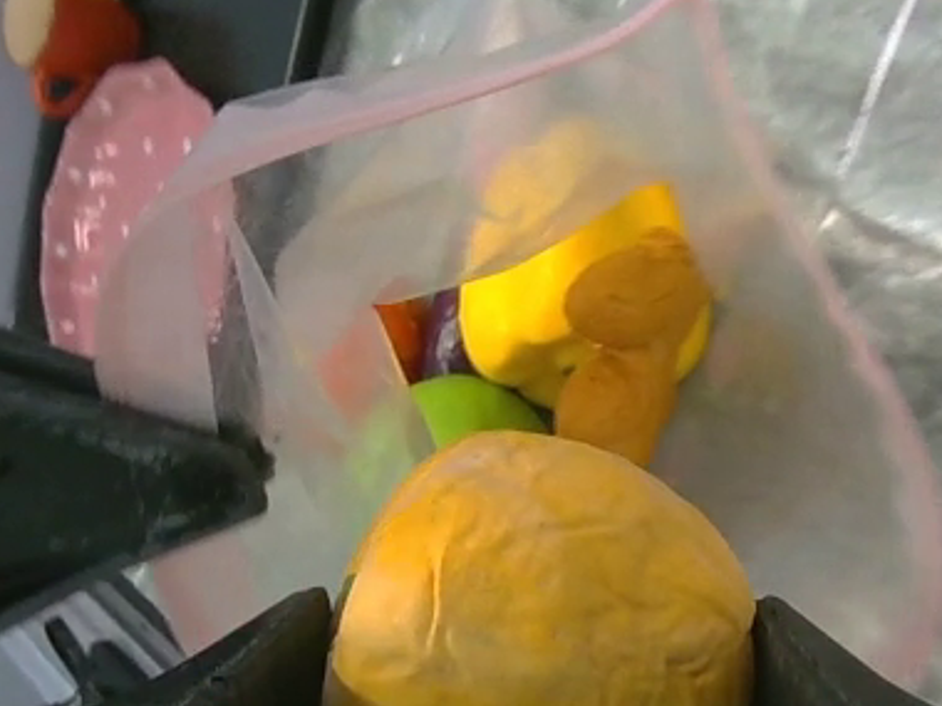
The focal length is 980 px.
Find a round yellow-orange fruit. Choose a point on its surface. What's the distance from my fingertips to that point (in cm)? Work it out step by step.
Where the fingertips would meet: at (534, 619), depth ≈ 14.9 cm
Round yellow-orange fruit: at (541, 652), depth ≈ 12.0 cm
Forward = object depth − fingertip depth = 12.0 − 14.9 = -2.9 cm
Right of the fingertips ≈ 0.2 cm
Down from the fingertips ≈ 0.1 cm
Total distance = √(forward² + right² + down²) = √((-2.9)² + 0.2² + 0.1²) = 2.9 cm
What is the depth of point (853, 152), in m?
0.310
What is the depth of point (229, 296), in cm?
15.0
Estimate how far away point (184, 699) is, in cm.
9.9
